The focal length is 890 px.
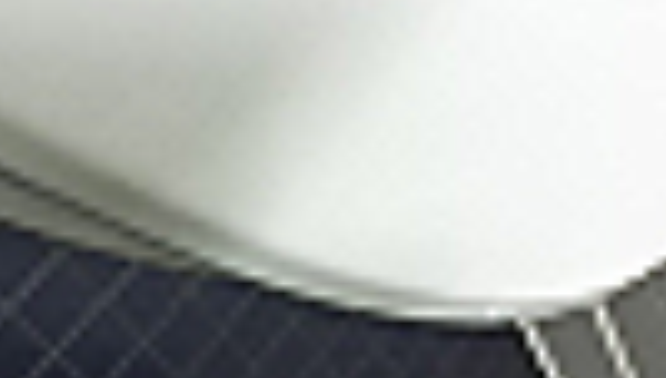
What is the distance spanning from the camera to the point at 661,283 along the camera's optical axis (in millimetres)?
832

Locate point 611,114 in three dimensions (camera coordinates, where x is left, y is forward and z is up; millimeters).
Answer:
(-64, 209, 17)

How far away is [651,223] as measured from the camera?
227 millimetres

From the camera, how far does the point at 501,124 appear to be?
0.182 meters

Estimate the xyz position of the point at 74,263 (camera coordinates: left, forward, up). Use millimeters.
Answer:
(188, 637, -54)

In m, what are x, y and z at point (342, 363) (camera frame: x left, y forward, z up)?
(-0.009, 0.838, -0.165)

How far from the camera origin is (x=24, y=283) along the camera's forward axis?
2.001 ft

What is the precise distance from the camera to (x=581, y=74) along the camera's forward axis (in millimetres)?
200

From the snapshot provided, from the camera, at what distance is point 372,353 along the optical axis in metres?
0.867

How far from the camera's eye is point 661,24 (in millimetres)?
220

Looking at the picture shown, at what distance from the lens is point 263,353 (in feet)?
2.522

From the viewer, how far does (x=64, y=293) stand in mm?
631
